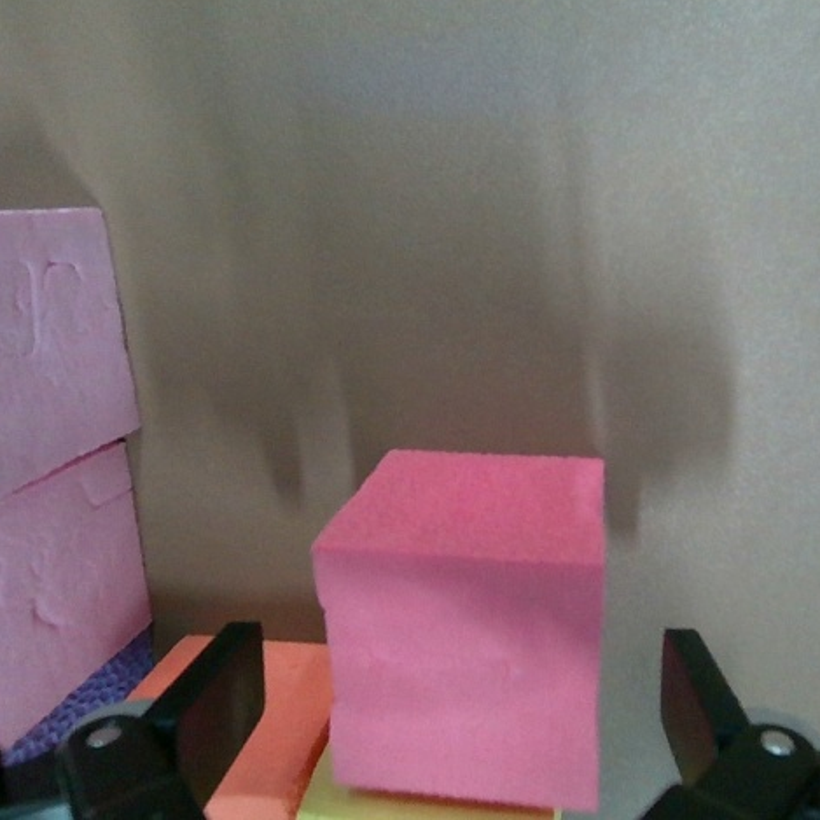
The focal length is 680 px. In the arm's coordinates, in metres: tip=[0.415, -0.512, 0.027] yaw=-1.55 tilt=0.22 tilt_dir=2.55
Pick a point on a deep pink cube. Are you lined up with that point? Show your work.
Deep pink cube: pixel (464, 633)
Where the gripper would land: (464, 664)
Offset right in the picture ≈ 0.005 m
Offset up in the picture ≈ 0.024 m
Picture right, in the arm's axes = (cos(yaw), sin(yaw)) = (cos(-1.55), sin(-1.55)) = (0.021, -1.000)
Picture up, in the arm's axes = (-sin(yaw), cos(yaw)) = (1.000, 0.021)
Move = offset right × picture right + offset up × picture up = 0.005 × (0.021, -1.000) + 0.024 × (1.000, 0.021) = (0.024, -0.004) m
New position = tip + move = (0.415, -0.512) + (0.024, -0.004) = (0.439, -0.516) m
Length of the move = √(0.024² + (-0.004)²) = 0.024 m
Lined up (within 0.02 m)? 0.024 ≥ 0.02, so no
